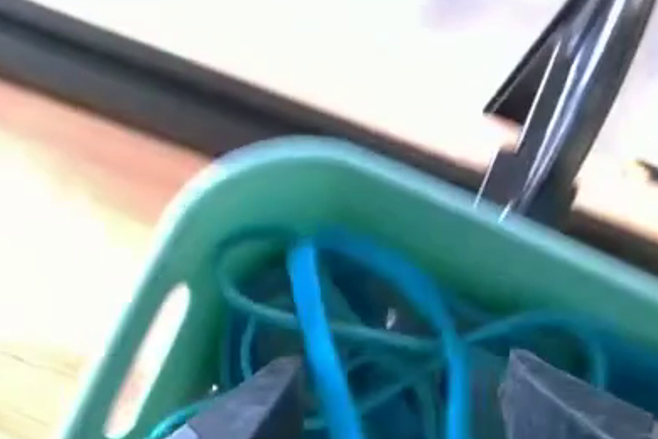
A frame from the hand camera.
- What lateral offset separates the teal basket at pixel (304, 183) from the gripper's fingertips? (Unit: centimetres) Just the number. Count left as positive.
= 2
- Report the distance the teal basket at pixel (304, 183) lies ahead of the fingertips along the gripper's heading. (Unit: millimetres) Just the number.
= 19
